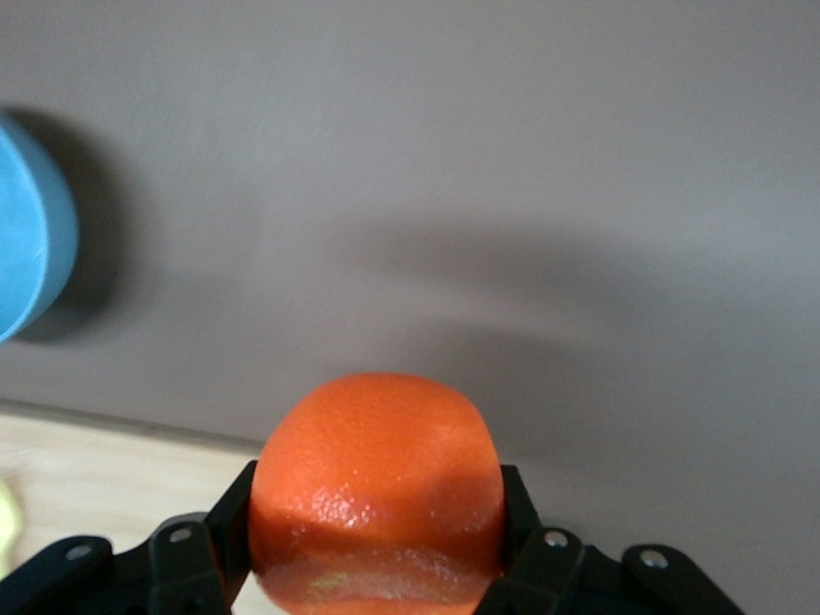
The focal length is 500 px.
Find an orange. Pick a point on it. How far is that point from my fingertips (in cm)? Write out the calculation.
Where the fingertips would meet: pixel (382, 500), depth ≈ 16.4 cm
Orange: pixel (377, 513), depth ≈ 11.9 cm
Forward = object depth − fingertip depth = 11.9 − 16.4 = -4.5 cm
Right of the fingertips ≈ 0.2 cm
Down from the fingertips ≈ -1.4 cm
Straight-line distance = √(forward² + right² + down²) = √((-4.5)² + 0.2² + (-1.4)²) = 4.7 cm
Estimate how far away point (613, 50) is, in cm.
26.3
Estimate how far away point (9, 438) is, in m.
0.30
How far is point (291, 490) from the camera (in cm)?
12.3
